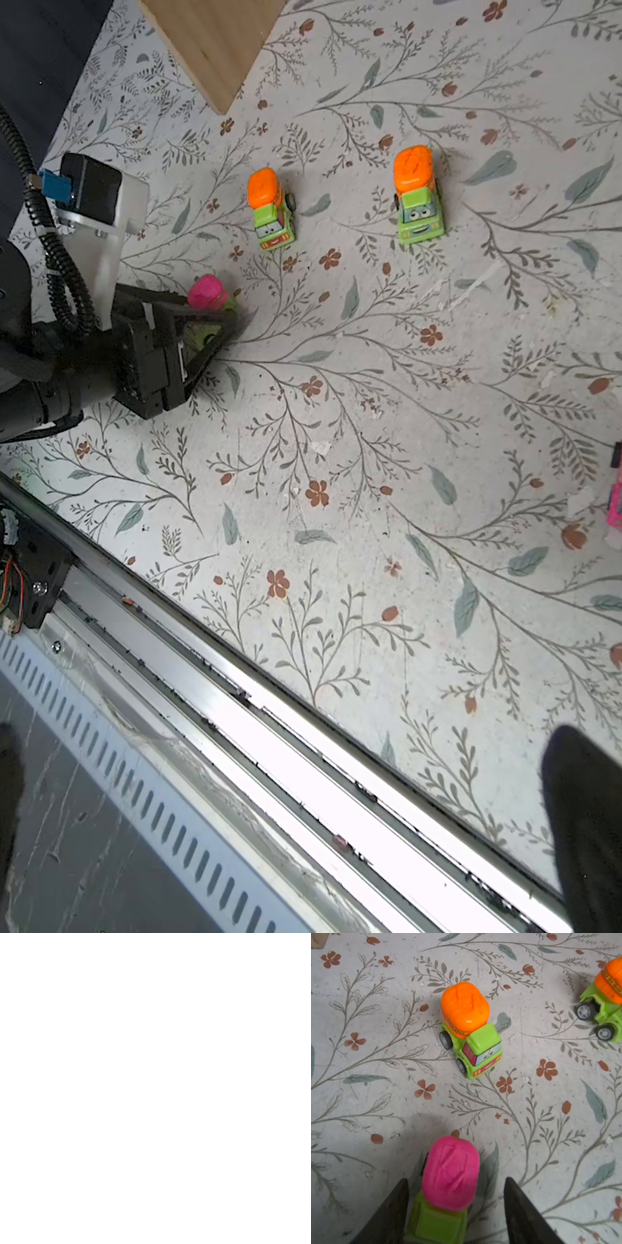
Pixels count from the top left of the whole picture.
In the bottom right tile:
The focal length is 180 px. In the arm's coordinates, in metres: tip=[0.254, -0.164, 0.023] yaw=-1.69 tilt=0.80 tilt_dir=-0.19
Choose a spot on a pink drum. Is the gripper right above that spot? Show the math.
Pink drum: pixel (450, 1173)
Going straight down, the gripper lands at: (454, 1189)
Gap right in the image ~ -0.003 m
Gap up in the image ~ 0.009 m
Image right, in the arm's axes = (cos(yaw), sin(yaw)) = (cos(-1.69), sin(-1.69)) = (-0.119, -0.993)
Image up, in the arm's axes = (-sin(yaw), cos(yaw)) = (0.993, -0.119)
Move = gap right * image right + gap up * image up = -0.003 * (-0.119, -0.993) + 0.009 * (0.993, -0.119) = (0.009, 0.002) m
Target = tip + move = (0.254, -0.164) + (0.009, 0.002) = (0.263, -0.162) m
Distance to move = sqrt(0.009**2 + 0.002**2) = 0.009 m
Lined up (within 0.02 m)? 0.009 < 0.02, so yes
